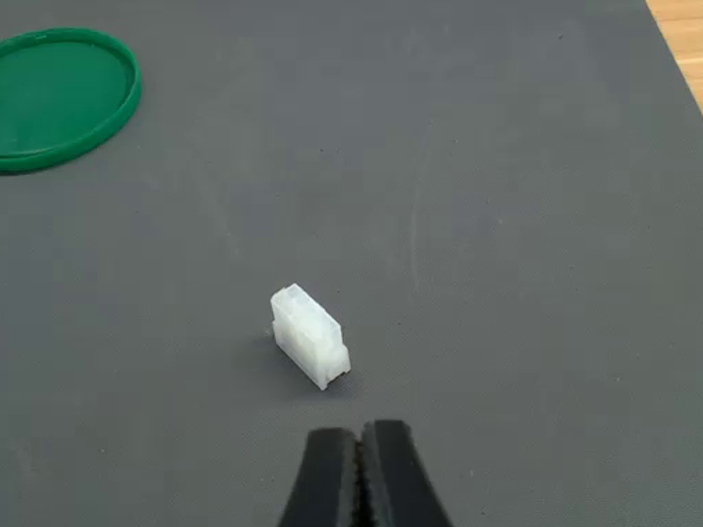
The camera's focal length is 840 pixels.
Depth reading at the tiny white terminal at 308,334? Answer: I'd say 9.9 inches.
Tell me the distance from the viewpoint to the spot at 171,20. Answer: About 15.1 inches.
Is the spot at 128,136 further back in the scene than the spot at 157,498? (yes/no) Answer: Yes.
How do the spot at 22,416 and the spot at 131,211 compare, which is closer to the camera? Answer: Pretty sure it's the spot at 22,416.
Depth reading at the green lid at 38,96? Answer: It's roughly 13.8 inches from the lens.
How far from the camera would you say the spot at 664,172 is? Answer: Estimated at 11.9 inches.
